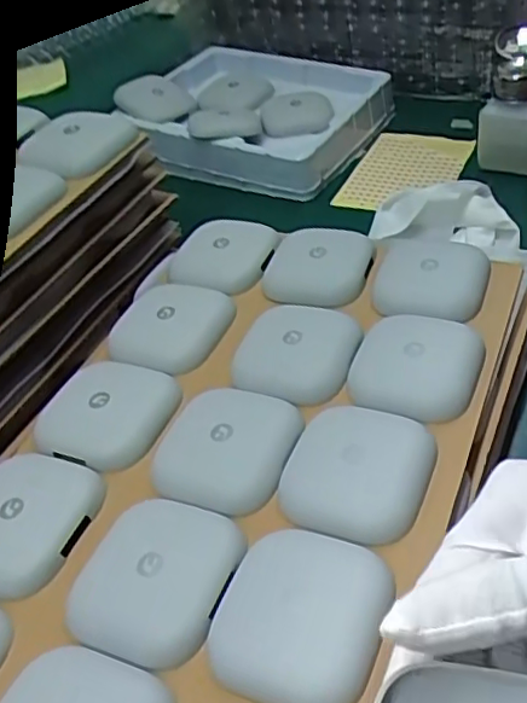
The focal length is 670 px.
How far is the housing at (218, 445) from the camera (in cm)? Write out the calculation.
Edge pixels: (255, 393), (202, 508)
Actual size ~ 6.1 cm
Apparent size = sqrt((255 - 202)**2 + (508 - 393)**2) = 127 px
Depth = focal length * actual size / apparent size = 670 * 6.1 / 127 = 32.2 cm
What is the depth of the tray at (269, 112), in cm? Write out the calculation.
Edge pixels: (117, 90), (380, 131)
Actual size ~ 25.8 cm
Apparent size = sqrt((380 - 117)**2 + (131 - 90)**2) = 266 px
Depth = focal length * actual size / apparent size = 670 * 25.8 / 266 = 65.0 cm
